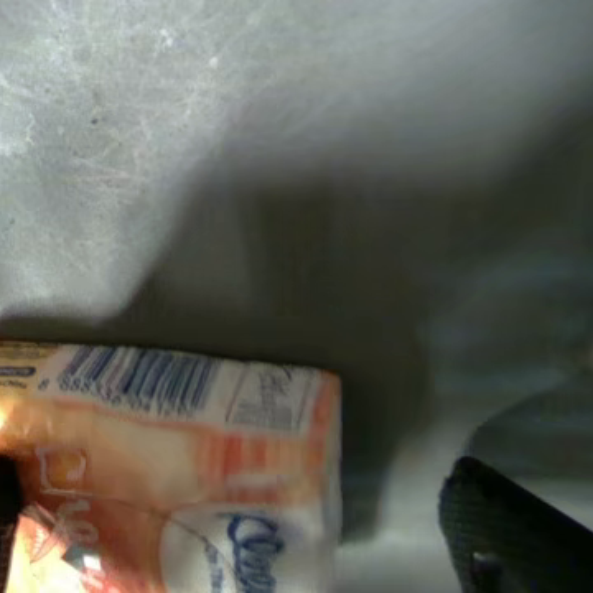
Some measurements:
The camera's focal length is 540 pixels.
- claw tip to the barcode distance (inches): 1
